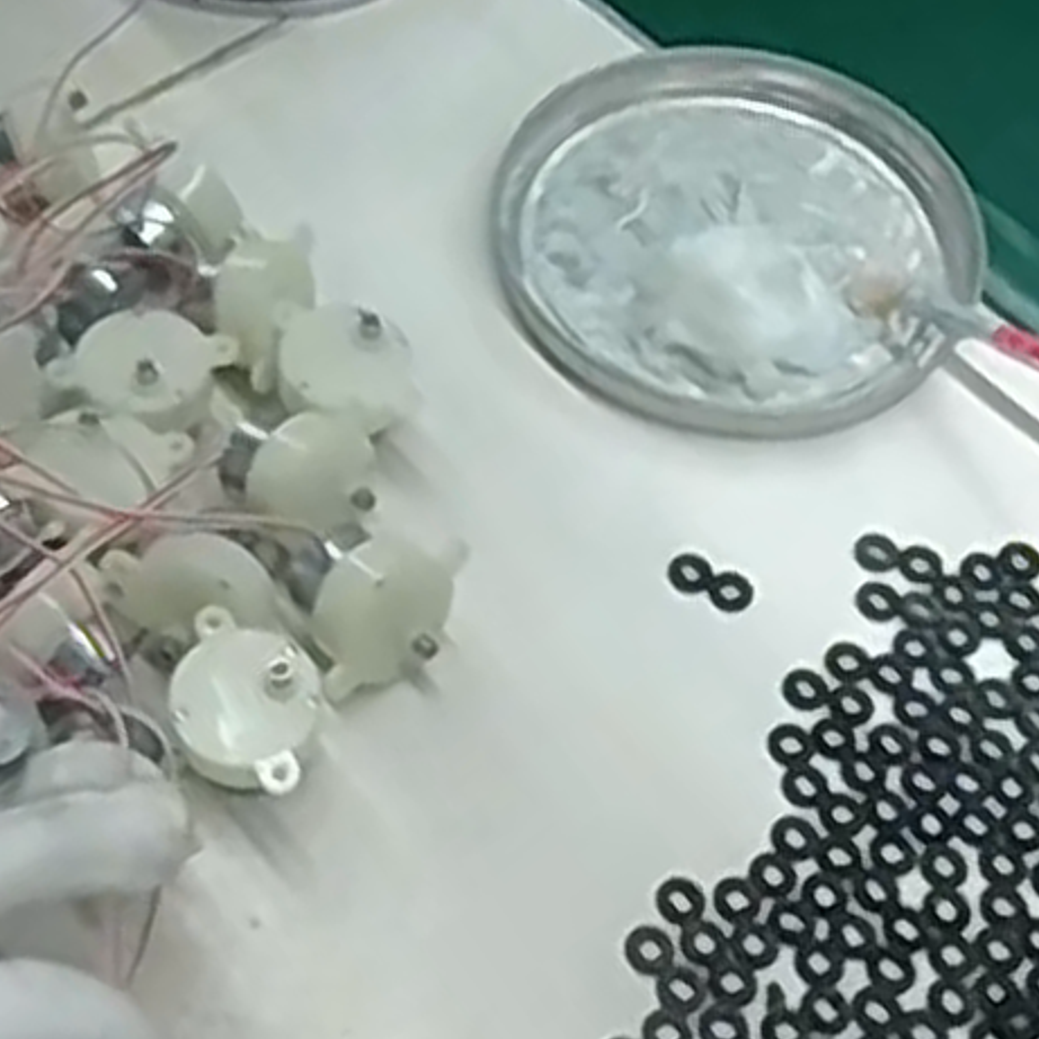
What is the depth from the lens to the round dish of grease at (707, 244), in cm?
45.2
